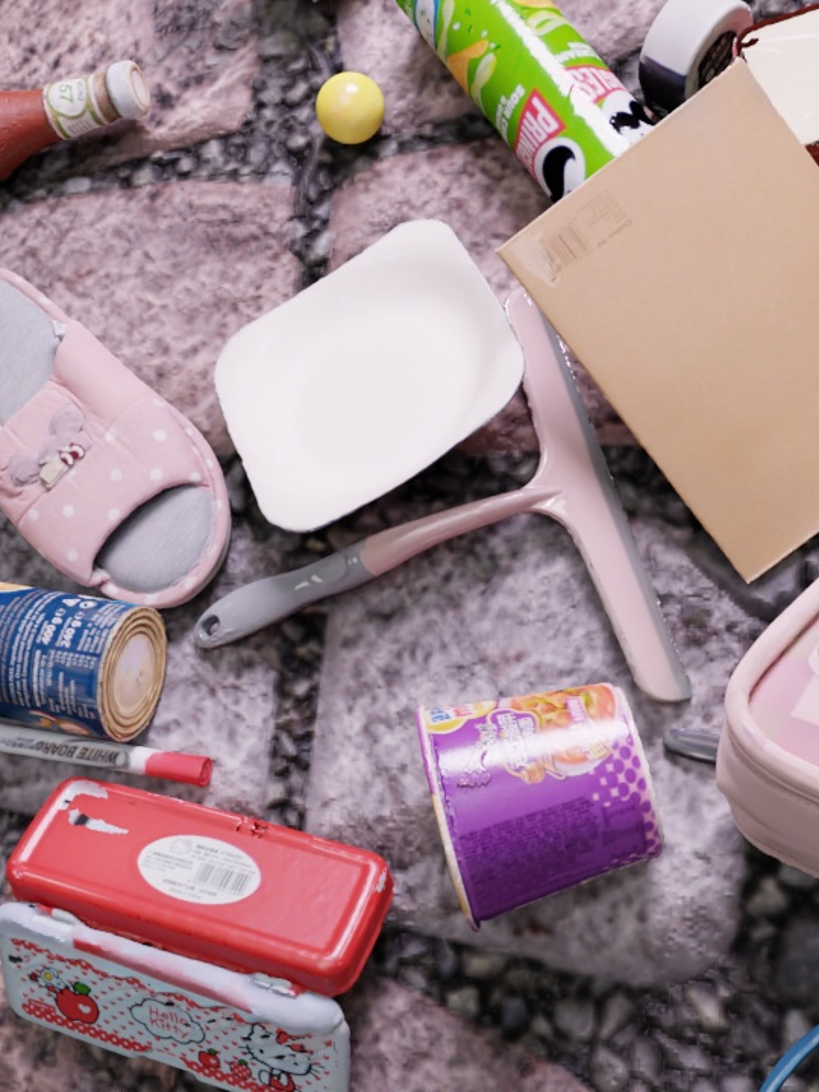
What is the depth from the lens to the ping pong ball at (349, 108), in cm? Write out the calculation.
Edges: (349, 71), (349, 145)
Real size across the line of sight: about 4.4 cm
Size in pixels = 145 - 71 = 74 px
Focal length: about 1390 px
Depth = focal length * real size / size in pixels = 1390 * 4.4 / 74 = 82.6 cm
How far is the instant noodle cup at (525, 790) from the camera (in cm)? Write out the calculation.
Edges: (428, 708), (478, 926)
Real size across the line of sight: about 10.6 cm
Size in pixels = sqrt((478 - 428)^2 + (926 - 708)^2) = 224 px
Depth = focal length * real size / size in pixels = 1390 * 10.6 / 224 = 65.8 cm
